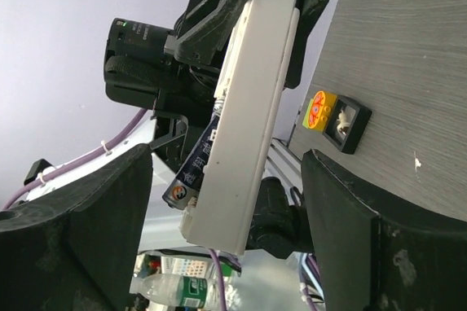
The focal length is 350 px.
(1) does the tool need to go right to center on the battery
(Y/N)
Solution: N
